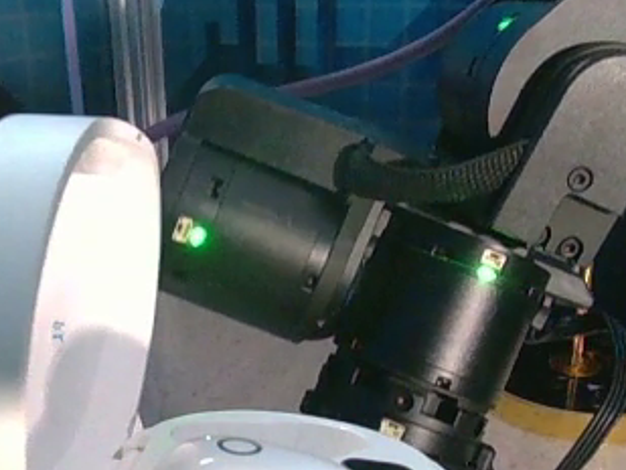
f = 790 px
How much farther from the camera is the spot at pixel x=171, y=13 than the spot at pixel x=282, y=203?
Approx. 0.594 m.
Say the depth of the lid at x=23, y=349.
Approx. 0.061 m.
Tell me the distance from the viewpoint to the spot at pixel x=96, y=272.
Approx. 0.089 m.
In three-dimensional space, how far apart are the lid at x=23, y=349 and the spot at pixel x=282, y=203?
Approx. 0.167 m.
Which of the two, the spot at pixel x=98, y=331 or the spot at pixel x=276, y=363, is further from the camera?
The spot at pixel x=276, y=363.
What's the depth of the spot at pixel x=292, y=207 in this frame?
Approx. 0.227 m.
